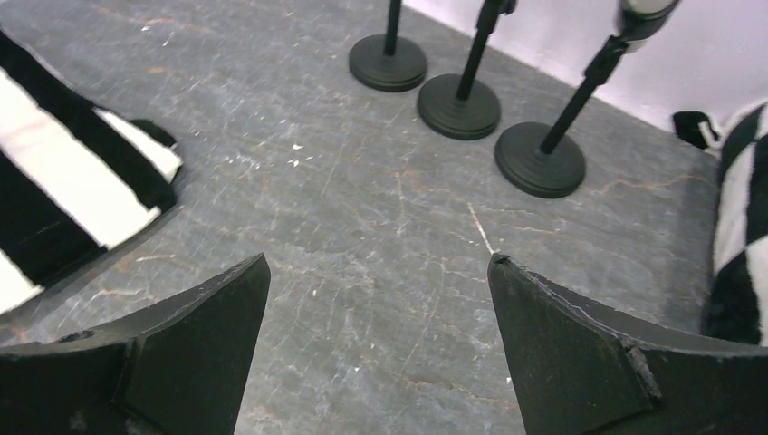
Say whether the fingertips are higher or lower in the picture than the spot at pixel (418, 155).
lower
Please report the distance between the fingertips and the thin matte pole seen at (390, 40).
approx 44.9 cm
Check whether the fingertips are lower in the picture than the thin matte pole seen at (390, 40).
yes
